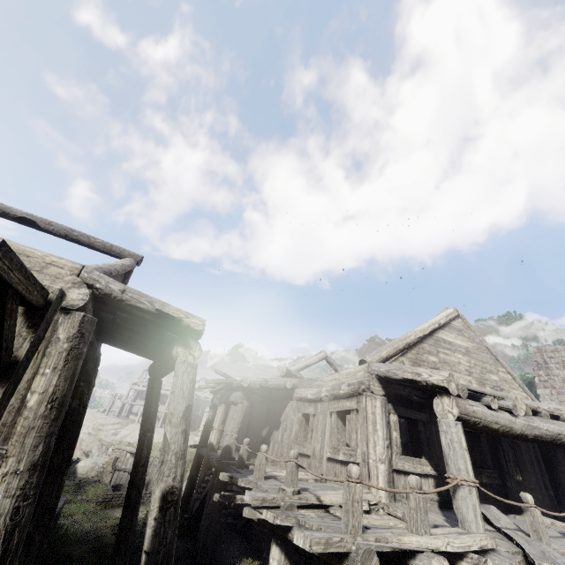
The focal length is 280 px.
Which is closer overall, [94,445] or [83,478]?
[83,478]

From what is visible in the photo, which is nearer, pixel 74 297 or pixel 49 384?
pixel 49 384

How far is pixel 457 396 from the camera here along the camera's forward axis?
590 centimetres

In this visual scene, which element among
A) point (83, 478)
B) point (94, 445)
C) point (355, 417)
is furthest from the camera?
point (94, 445)

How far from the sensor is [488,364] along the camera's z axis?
10.5 meters

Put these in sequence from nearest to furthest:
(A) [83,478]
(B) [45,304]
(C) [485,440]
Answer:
1. (B) [45,304]
2. (C) [485,440]
3. (A) [83,478]

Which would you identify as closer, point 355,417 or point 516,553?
point 516,553

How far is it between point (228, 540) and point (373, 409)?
7956 millimetres

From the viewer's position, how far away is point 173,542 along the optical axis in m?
4.28

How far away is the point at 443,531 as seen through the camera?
4355 mm

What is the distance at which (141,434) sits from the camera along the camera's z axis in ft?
27.4

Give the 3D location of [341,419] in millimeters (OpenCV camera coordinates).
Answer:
(1760, 4115, 8469)

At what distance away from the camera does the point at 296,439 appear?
33.0 ft

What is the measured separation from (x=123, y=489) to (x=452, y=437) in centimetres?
2591

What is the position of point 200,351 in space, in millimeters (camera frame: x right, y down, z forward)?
(-1687, 1432, 5836)

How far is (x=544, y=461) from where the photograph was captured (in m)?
10.8

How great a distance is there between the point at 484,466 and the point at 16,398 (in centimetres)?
1101

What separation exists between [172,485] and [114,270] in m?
5.28

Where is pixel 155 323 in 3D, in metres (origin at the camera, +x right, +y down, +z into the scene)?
(-2.61, 0.85, 5.82)

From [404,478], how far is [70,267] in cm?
863

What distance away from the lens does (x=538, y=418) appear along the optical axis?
6.72m

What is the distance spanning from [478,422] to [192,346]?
6.00 metres

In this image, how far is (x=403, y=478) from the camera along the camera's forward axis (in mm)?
6820
